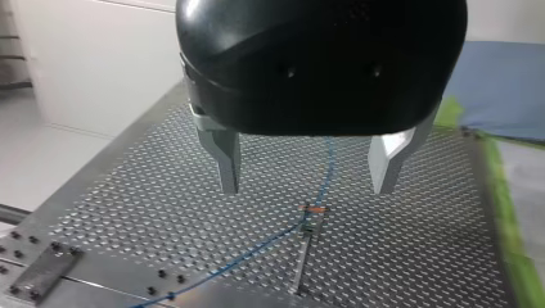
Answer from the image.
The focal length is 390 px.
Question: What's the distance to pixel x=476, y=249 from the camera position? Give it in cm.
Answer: I'd estimate 68.2 cm.

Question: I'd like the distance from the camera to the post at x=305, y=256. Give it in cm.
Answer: Estimated at 53.6 cm.

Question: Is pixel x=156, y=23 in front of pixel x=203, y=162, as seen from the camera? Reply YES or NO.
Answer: NO

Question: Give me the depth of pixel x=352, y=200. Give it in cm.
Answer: The camera is 75.3 cm from pixel x=352, y=200.

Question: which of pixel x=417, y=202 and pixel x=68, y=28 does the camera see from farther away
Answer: Pixel x=68, y=28 is deeper.

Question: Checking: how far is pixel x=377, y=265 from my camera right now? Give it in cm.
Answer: Maybe 63.1 cm.

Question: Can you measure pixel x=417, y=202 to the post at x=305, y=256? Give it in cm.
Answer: 33.7 cm

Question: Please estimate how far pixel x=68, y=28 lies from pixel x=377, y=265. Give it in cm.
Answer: That's roughly 165.8 cm.

